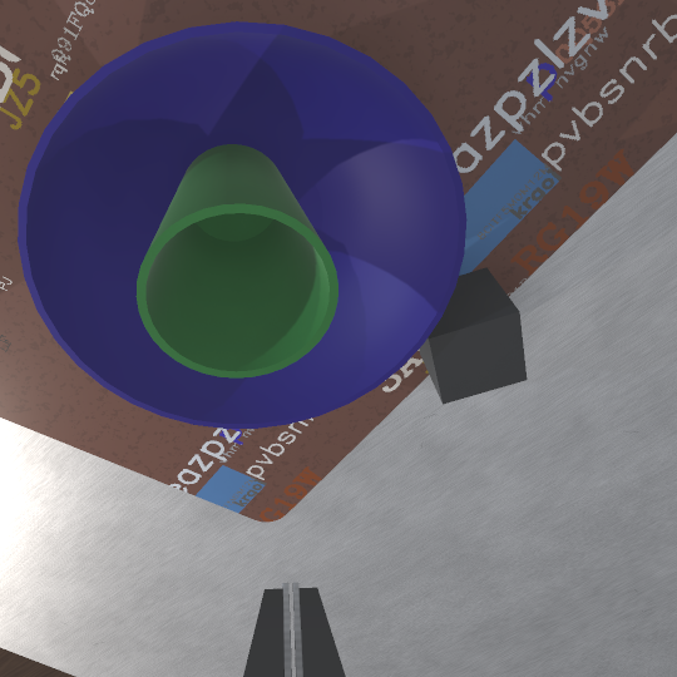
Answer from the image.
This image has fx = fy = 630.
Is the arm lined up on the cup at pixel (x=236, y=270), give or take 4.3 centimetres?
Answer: yes
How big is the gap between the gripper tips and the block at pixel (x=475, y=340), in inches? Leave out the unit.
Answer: 7.8
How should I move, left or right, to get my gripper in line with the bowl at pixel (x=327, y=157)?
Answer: right
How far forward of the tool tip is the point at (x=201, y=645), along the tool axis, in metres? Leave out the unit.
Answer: 0.274
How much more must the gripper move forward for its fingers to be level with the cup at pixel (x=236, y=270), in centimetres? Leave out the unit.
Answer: 17.0
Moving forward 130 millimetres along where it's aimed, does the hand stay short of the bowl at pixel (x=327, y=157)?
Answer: yes
